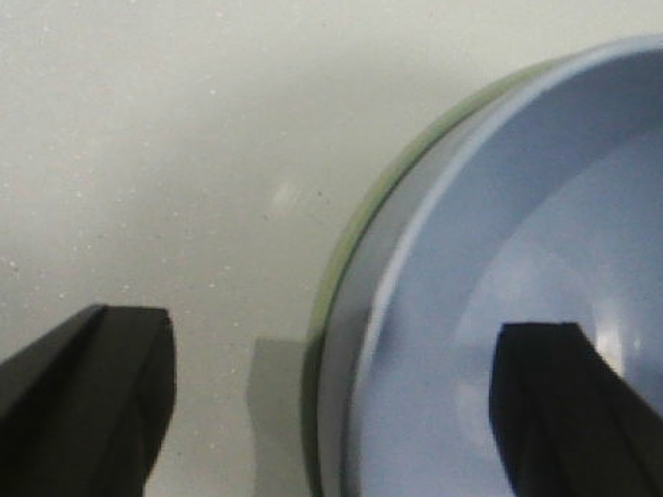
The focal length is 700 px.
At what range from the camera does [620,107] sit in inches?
5.93

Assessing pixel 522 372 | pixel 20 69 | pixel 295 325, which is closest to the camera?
pixel 522 372

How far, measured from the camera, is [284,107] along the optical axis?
18.2 centimetres

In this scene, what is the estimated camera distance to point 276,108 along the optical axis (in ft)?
0.596

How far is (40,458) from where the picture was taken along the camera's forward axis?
0.081 metres

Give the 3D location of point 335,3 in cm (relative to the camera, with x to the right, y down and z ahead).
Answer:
(0.1, -6.4, 18.1)

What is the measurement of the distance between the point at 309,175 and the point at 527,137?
58 mm

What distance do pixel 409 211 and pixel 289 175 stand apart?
6.9 cm

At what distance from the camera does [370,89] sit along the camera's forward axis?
0.185 meters

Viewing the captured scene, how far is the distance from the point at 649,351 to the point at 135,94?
14.8 cm

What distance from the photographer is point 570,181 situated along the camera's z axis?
0.174 meters

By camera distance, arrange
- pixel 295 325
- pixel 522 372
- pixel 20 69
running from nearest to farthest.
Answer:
1. pixel 522 372
2. pixel 20 69
3. pixel 295 325

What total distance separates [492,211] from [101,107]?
3.91 inches

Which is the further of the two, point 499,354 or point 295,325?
point 295,325

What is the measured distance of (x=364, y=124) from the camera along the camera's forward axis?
18.6 cm

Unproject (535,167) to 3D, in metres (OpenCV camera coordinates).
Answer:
(0.049, -0.019, 0.166)

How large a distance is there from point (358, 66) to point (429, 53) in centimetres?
2.0

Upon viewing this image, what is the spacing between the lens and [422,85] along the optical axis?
18.8 cm

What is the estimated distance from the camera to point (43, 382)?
8.9cm

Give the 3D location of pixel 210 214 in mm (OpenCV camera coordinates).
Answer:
(-31, -9, 182)

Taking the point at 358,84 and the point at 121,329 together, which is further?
the point at 358,84

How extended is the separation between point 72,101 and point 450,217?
0.096 metres

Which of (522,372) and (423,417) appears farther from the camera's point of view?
(423,417)
